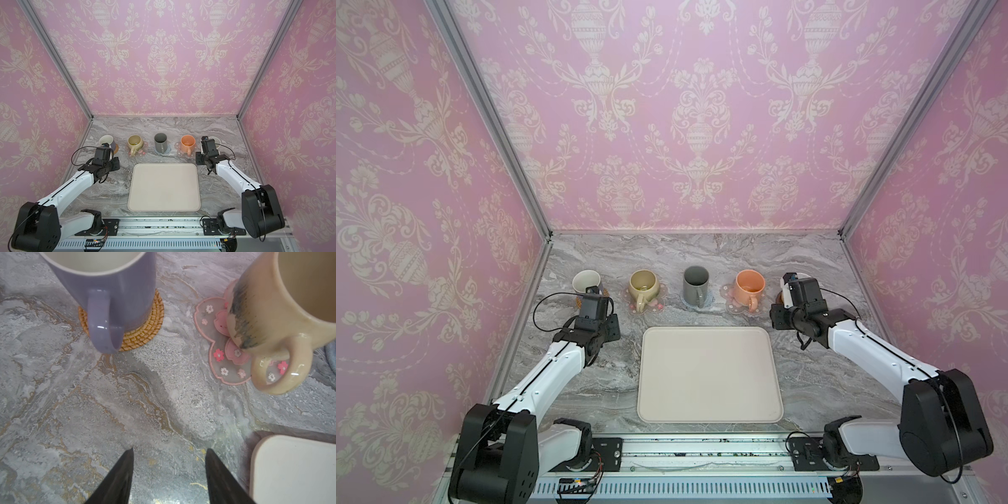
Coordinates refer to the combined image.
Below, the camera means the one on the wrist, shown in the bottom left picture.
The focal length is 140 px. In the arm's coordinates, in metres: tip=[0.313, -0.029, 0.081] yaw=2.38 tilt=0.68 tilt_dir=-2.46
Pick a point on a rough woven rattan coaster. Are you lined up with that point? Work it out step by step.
Rough woven rattan coaster: pixel (144, 335)
Where the gripper would land, going straight down: (161, 436)
Gap right in the image ≈ -0.023 m
Gap up in the image ≈ 0.116 m
Image right, in the arm's axes = (cos(yaw), sin(yaw)) = (cos(2.38), sin(2.38)) = (-0.724, 0.690)
Image up, in the arm's axes = (-sin(yaw), cos(yaw)) = (-0.690, -0.724)
Move = gap right · image right + gap up · image up = -0.023 · (-0.724, 0.690) + 0.116 · (-0.690, -0.724) = (-0.063, -0.100) m
New position = tip + move = (0.313, -0.029) + (-0.063, -0.100) = (0.250, -0.129) m
Distance to move = √((-0.063)² + (-0.100)²) = 0.118 m
Lined up (within 0.02 m)? 0.118 ≥ 0.02, so no
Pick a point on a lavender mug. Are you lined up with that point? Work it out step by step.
Lavender mug: pixel (111, 280)
Where the gripper would land, going straight down: (161, 436)
Gap right in the image ≈ -0.040 m
Gap up in the image ≈ 0.110 m
Image right, in the arm's axes = (cos(yaw), sin(yaw)) = (cos(2.38), sin(2.38)) = (-0.724, 0.690)
Image up, in the arm's axes = (-sin(yaw), cos(yaw)) = (-0.690, -0.724)
Move = gap right · image right + gap up · image up = -0.040 · (-0.724, 0.690) + 0.110 · (-0.690, -0.724) = (-0.047, -0.107) m
New position = tip + move = (0.313, -0.029) + (-0.047, -0.107) = (0.266, -0.136) m
Distance to move = √((-0.047)² + (-0.107)²) = 0.117 m
Lined up (within 0.02 m)? 0.117 ≥ 0.02, so no
